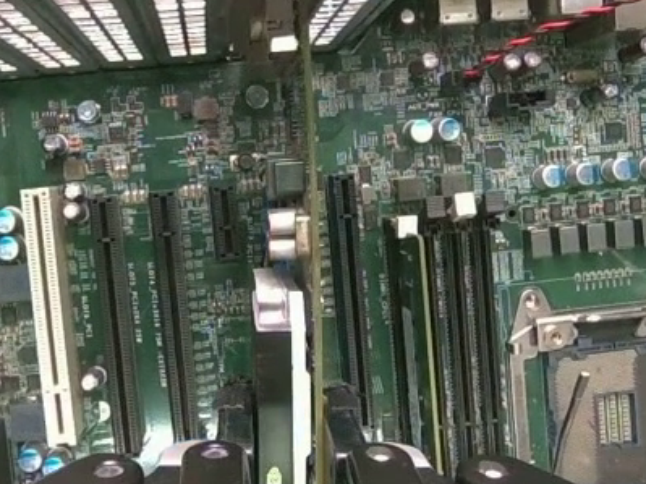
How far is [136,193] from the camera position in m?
0.216

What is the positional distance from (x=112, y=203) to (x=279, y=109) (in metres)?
0.066

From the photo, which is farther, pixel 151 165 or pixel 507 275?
pixel 507 275

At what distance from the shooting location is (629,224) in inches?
9.50

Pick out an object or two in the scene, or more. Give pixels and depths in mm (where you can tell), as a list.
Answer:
- green motherboard [140, 148]: 214 mm
- gpu [282, 318]

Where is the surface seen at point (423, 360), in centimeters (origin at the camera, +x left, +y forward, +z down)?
(-3.5, 23.6, 4.2)

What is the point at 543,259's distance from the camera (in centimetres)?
24.3

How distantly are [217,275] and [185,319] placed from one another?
1.9 cm

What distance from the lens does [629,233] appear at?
0.793ft

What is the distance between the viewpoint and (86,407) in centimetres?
21.8

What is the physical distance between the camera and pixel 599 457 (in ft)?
0.825

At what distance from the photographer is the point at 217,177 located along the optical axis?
0.721 ft

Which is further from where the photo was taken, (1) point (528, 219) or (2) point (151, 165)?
(1) point (528, 219)

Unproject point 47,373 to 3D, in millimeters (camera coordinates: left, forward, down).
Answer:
(90, 204, 43)

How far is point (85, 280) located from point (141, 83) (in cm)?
7.1

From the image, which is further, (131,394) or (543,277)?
(543,277)

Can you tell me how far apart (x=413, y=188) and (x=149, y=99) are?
0.097 meters

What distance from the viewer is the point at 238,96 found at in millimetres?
219
